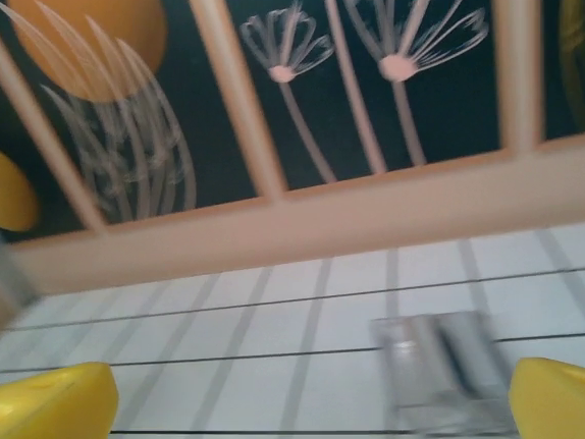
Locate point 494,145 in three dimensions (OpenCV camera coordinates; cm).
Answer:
(26.5, -9.8, 52.2)

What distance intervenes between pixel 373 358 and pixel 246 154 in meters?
0.343

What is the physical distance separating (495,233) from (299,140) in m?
0.311

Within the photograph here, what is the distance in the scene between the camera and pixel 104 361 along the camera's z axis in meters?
0.558

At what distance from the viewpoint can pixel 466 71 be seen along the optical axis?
0.490 metres

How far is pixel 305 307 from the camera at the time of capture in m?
0.530

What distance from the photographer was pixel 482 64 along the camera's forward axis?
19.01 inches

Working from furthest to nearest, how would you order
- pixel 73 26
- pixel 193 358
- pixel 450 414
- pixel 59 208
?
1. pixel 59 208
2. pixel 73 26
3. pixel 193 358
4. pixel 450 414

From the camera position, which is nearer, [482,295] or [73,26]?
[482,295]

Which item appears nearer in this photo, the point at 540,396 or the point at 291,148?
the point at 540,396

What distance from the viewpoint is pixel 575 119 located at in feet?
1.601

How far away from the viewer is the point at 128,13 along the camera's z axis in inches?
21.30

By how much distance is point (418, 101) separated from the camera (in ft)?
1.699

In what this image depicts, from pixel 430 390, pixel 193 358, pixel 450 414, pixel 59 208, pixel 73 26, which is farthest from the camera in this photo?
pixel 59 208

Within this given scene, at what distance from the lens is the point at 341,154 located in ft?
1.878

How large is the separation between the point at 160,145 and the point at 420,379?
491 millimetres

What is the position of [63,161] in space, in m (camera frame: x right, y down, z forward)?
(-0.383, -0.097, 0.683)

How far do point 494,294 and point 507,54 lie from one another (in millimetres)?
283

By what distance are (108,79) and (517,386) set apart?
643mm

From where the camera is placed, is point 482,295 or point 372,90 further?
point 372,90

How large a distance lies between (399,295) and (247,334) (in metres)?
0.200

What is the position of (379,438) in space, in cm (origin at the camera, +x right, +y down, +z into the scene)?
(7.6, 19.0, 33.9)

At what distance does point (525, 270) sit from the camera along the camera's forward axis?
46.7 cm
